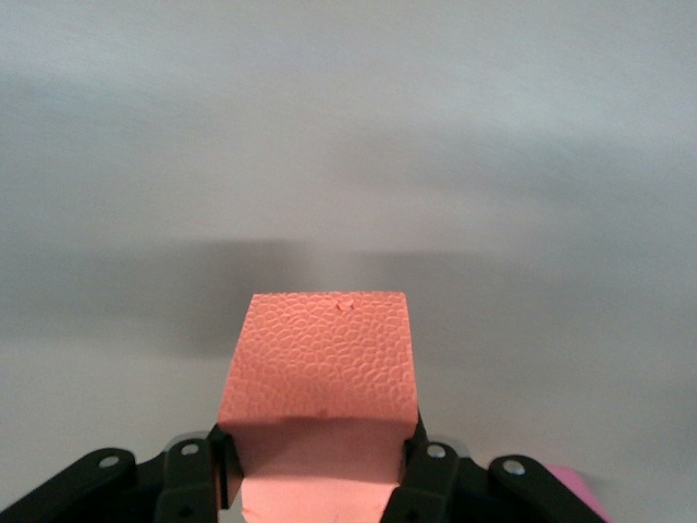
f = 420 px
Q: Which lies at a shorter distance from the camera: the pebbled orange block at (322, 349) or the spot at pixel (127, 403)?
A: The pebbled orange block at (322, 349) is the nearer one.
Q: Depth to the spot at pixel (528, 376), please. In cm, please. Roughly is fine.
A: Its depth is about 31 cm.
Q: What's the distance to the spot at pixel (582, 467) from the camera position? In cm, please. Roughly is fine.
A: It's 34 cm away.
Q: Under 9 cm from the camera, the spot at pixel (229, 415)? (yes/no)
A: no
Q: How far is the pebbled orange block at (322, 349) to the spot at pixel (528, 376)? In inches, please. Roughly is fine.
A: I'd say 9 in.
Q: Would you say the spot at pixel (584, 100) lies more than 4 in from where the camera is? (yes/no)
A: yes
